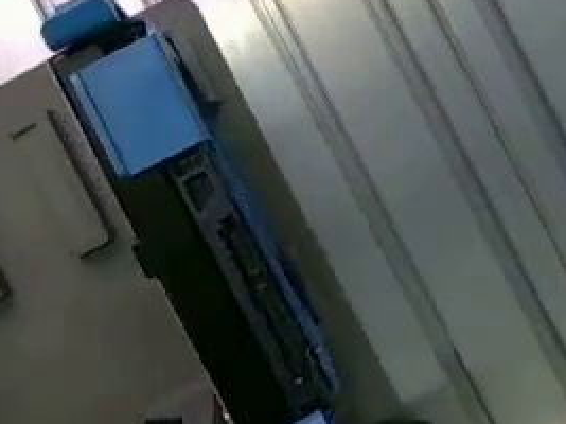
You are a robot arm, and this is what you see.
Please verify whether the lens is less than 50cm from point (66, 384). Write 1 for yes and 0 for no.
1
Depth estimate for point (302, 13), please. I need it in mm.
342mm
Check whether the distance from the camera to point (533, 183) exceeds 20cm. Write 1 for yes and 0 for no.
1
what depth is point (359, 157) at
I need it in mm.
349mm
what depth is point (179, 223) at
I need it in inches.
7.4in
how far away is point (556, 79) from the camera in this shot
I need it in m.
0.350m
